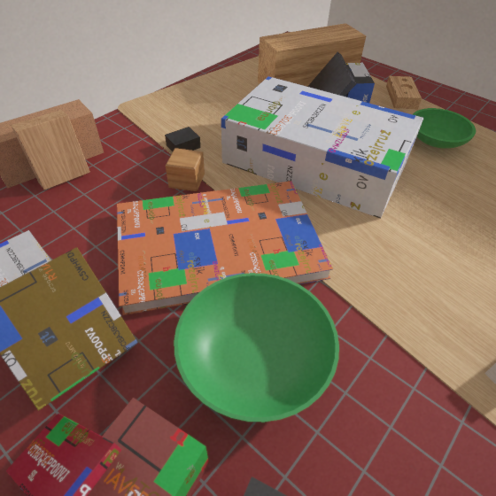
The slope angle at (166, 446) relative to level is 0 deg.
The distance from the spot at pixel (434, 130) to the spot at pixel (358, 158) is 22.5 cm.
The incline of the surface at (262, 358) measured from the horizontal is 0 deg.
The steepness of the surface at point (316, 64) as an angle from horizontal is 90 deg.
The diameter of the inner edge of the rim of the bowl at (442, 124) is 7.7 cm.
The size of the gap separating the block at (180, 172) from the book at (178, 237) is 1.8 cm.
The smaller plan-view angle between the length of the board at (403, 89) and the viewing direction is 2 deg.
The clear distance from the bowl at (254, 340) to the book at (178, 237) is 0.8 cm.
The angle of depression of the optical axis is 48 deg.
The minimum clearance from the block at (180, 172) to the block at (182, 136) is 3.1 cm.
